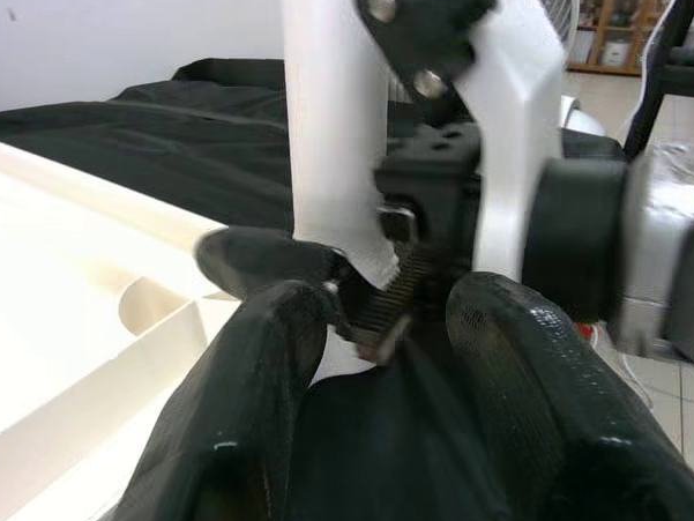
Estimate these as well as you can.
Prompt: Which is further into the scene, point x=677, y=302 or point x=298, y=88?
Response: Point x=298, y=88.

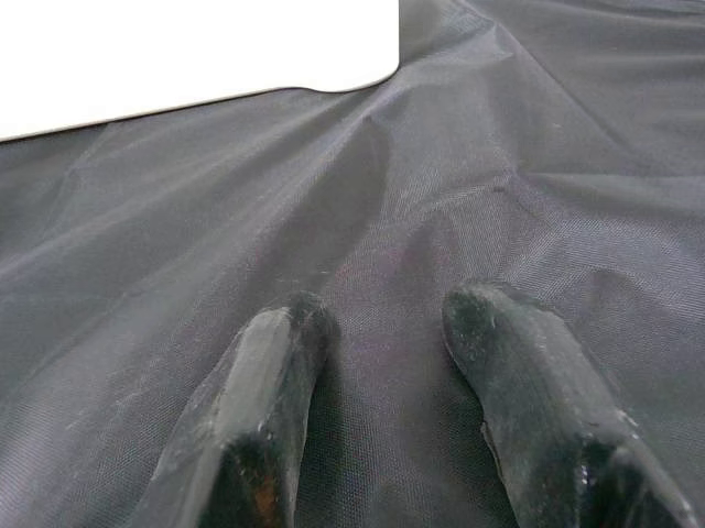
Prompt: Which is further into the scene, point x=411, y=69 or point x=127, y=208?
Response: Point x=411, y=69.

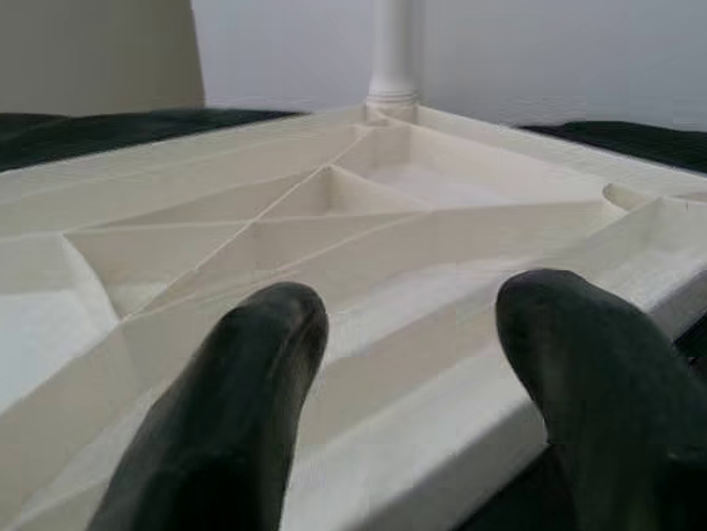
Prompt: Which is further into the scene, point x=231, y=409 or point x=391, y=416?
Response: Point x=391, y=416.

